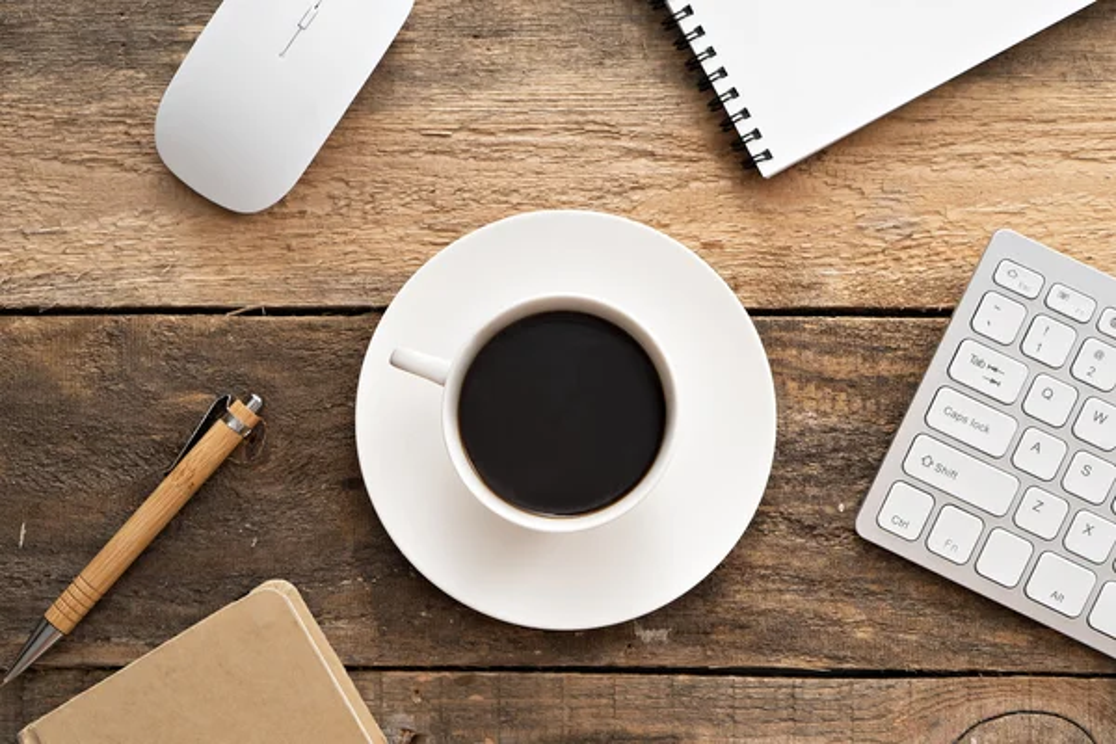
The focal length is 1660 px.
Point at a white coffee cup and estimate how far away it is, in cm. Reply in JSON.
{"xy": [454, 389], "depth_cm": 56.7}
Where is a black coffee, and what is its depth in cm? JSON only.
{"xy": [562, 413], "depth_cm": 58.7}
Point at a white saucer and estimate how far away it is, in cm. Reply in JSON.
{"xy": [622, 544], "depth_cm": 59.5}
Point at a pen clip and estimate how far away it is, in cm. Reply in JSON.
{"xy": [203, 426], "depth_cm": 62.5}
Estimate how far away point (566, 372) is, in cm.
58.6
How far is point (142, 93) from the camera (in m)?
0.629
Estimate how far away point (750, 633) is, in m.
0.624
